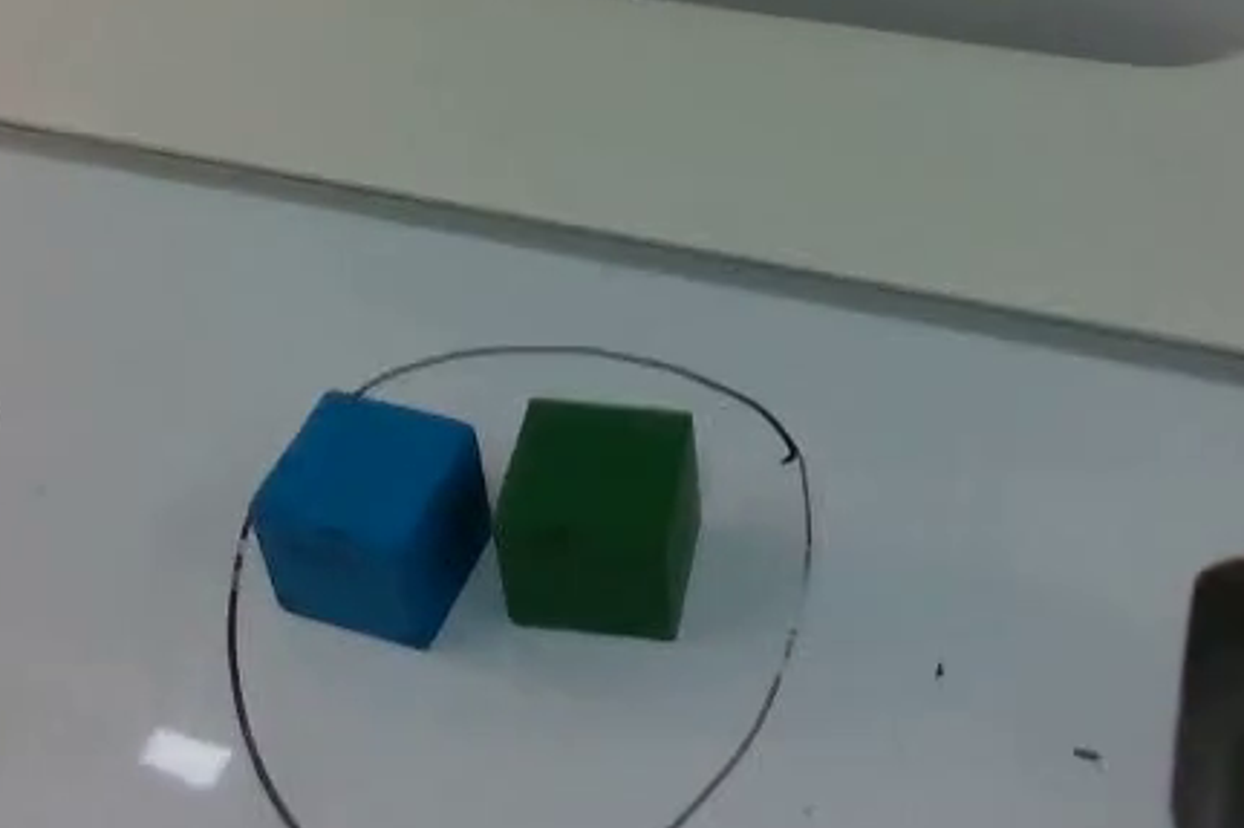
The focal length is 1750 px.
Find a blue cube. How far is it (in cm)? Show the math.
Pixel: (373, 517)
Edges: (342, 624), (402, 407)
Span in the image = √((402 − 342)² + (624 − 407)²) = 225 px
Real span ≈ 6.6 cm
Distance from the camera = focal length × real span ÷ span in the image = 1750 × 6.6 ÷ 225 = 51.3 cm
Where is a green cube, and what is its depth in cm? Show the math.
Pixel: (598, 500)
Edges: (587, 629), (608, 408)
Span in the image = √((608 − 587)² + (629 − 408)²) = 222 px
Real span ≈ 6.5 cm
Distance from the camera = focal length × real span ÷ span in the image = 1750 × 6.5 ÷ 222 = 51.2 cm
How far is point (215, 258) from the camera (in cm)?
66.3
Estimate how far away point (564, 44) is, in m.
0.771
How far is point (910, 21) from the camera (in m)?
0.808
